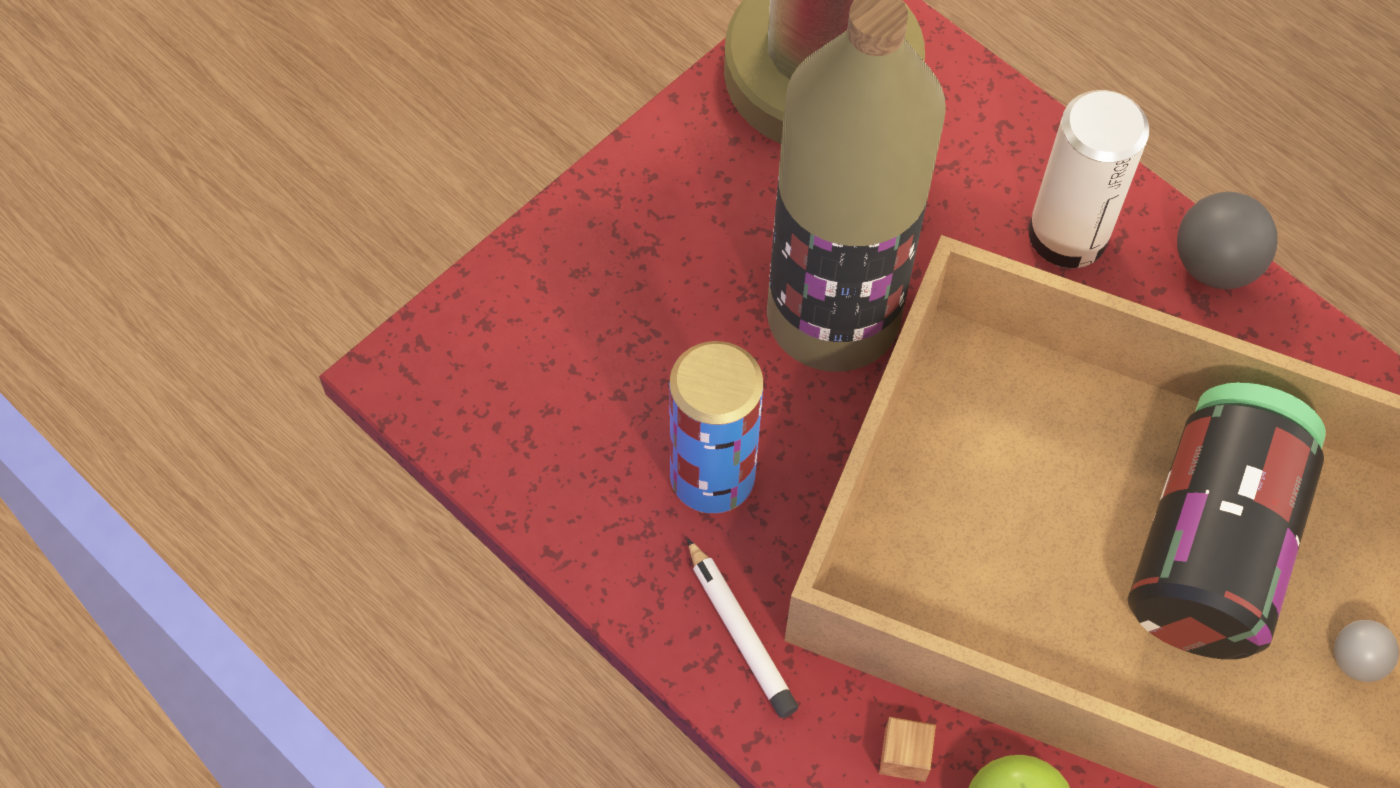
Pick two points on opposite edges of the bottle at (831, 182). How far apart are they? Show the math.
Physical size ≈ 8.5 cm
Endpoints: (778, 178), (928, 191)
Size in the image = sqrt((928 - 778)^2 + (191 - 178)^2) = 151 px
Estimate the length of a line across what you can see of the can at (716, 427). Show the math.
Physical size ≈ 5.1 cm
Endpoints: (670, 427), (759, 427)
Size in the image = 759 - 670 = 89 px
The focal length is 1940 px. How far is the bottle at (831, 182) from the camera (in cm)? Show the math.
Depth = focal length * physical size / size in the image = 1940 * 8.5 / 151 = 109.2 cm
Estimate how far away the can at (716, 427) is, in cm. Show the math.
Depth = focal length * physical size / size in the image = 1940 * 5.1 / 89 = 111.2 cm
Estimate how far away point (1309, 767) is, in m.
1.13
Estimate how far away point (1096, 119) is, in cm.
117.7
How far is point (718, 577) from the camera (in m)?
1.17
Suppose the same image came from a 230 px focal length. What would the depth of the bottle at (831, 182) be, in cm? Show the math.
Depth = focal length * physical size / size in the image = 230 * 8.5 / 151 = 12.9 cm
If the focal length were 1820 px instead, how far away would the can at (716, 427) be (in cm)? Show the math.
Depth = focal length * physical size / size in the image = 1820 * 5.1 / 89 = 104.3 cm
